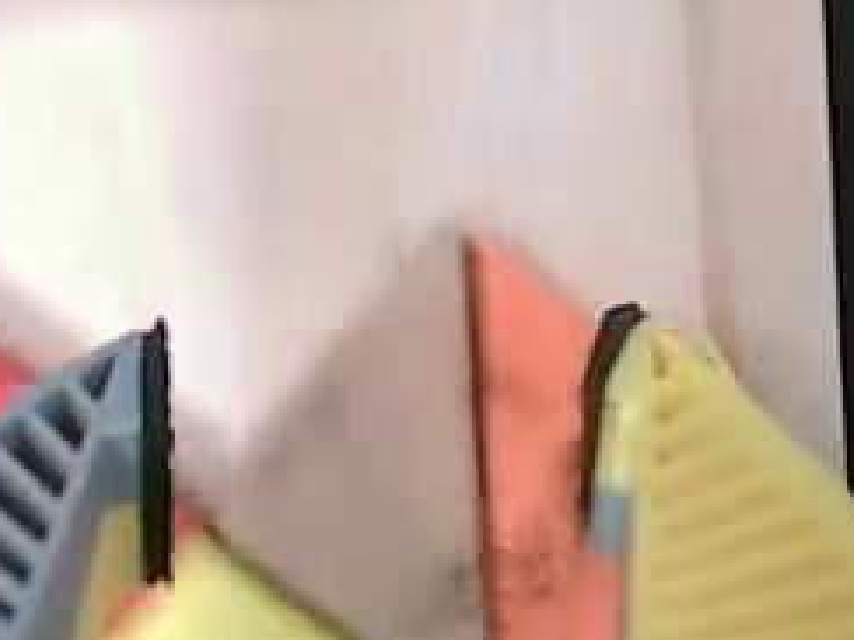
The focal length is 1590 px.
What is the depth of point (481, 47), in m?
0.139
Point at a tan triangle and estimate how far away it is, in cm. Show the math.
Position in the image: (351, 508)
Endpoints: (221, 496), (476, 483)
Apparent size = √((476 − 221)² + (496 − 483)²) = 255 px
Real size ≈ 2.4 cm
Distance = focal length × real size ÷ apparent size = 1590 × 2.4 ÷ 255 = 15.0 cm
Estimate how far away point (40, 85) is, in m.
0.137
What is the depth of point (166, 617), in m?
0.147
